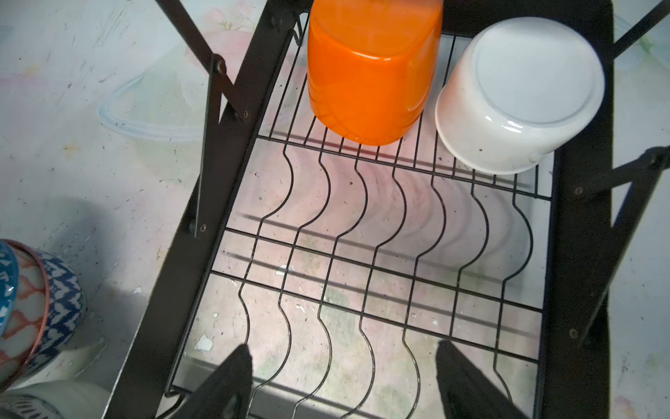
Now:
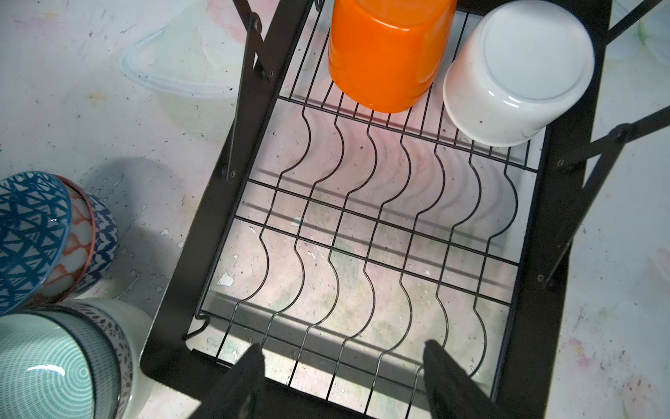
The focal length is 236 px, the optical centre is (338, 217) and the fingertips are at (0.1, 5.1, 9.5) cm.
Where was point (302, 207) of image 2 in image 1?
[287, 254]
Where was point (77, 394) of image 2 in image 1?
out of view
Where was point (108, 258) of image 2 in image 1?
[67, 330]
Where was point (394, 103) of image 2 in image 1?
[383, 134]
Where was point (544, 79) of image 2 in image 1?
[548, 100]
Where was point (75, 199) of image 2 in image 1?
[27, 267]
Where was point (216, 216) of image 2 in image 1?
[189, 271]
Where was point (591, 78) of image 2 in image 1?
[603, 96]
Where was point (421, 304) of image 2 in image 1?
[430, 361]
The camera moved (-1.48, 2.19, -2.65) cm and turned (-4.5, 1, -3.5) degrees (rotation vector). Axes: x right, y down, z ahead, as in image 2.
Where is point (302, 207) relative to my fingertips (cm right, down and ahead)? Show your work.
Same point in image 1: (287, 254)
Lens distortion: small, but non-square pixels can throw off triangulation
Depth: about 25.4 cm
Right of the camera: about -3.9 cm
Down from the camera: about -0.9 cm
From the fingertips = (right, down, depth) - fingertips = (-3.9, -0.9, 25.4) - (0.1, 5.1, 9.5) = (-4.0, -6.0, 15.9) cm
Between the fingers? no
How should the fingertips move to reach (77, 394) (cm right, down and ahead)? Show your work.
Same point in image 1: out of view, so can't triangulate
Depth: about 15.5 cm
Right of the camera: about -17.3 cm
Down from the camera: about 10.8 cm
From the fingertips = (right, down, depth) - fingertips = (-17.3, 10.8, 15.5) - (0.1, 5.1, 9.5) = (-17.4, 5.7, 6.0) cm
Between the fingers? no
